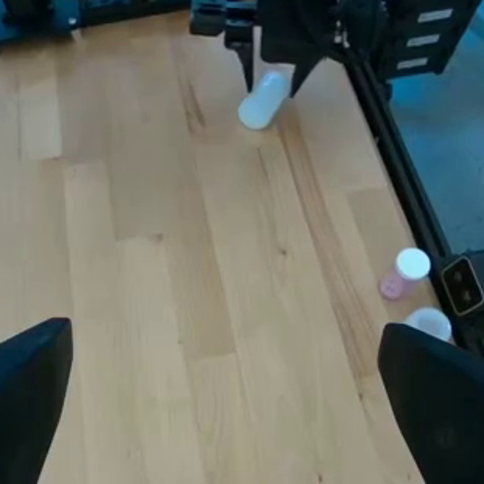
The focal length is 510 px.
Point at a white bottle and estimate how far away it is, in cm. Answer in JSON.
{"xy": [262, 105], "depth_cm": 53.2}
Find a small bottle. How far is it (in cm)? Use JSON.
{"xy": [411, 268], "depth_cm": 40.4}
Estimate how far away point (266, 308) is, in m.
0.462
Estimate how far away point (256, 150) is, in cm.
53.6
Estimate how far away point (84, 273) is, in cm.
48.9
